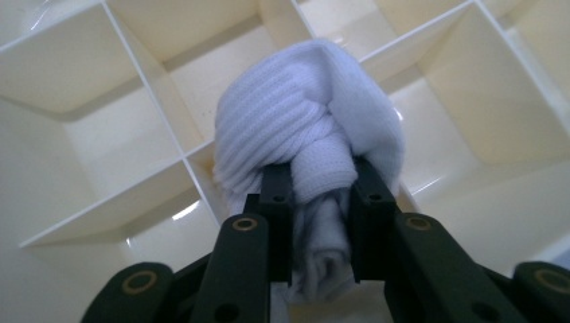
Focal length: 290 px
how much deeper in the frame is point x=164, y=250 than point x=551, y=168
Give it in cm.
Answer:
Point x=164, y=250 sits 3.6 centimeters further back.
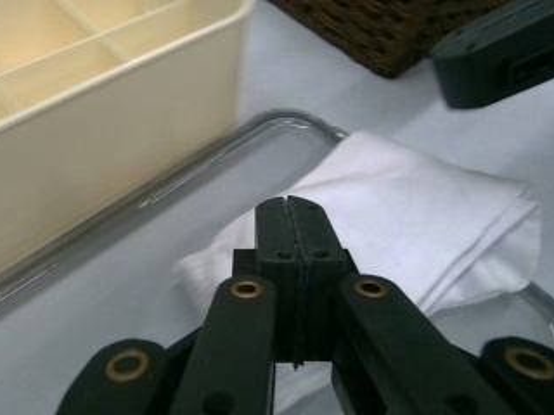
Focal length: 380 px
how much deeper in the frame is point x=314, y=64 than point x=395, y=218
Give it in cm.
Answer:
Point x=314, y=64 sits 10.0 centimeters further back.
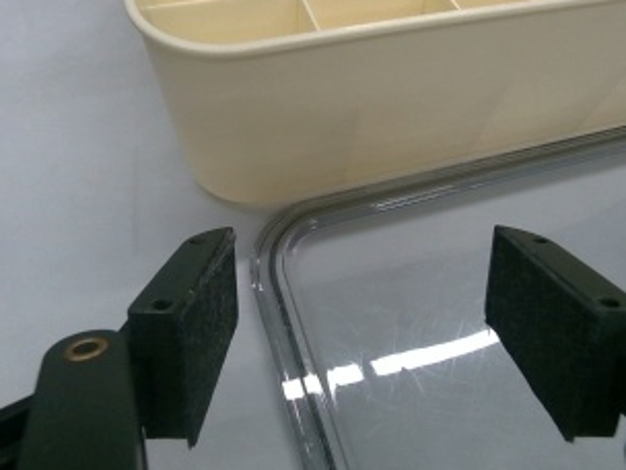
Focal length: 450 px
how much deeper in the frame is point x=404, y=273 than point x=198, y=120
Give it in cm.
Answer:
Point x=404, y=273 sits 3.3 centimeters further back.
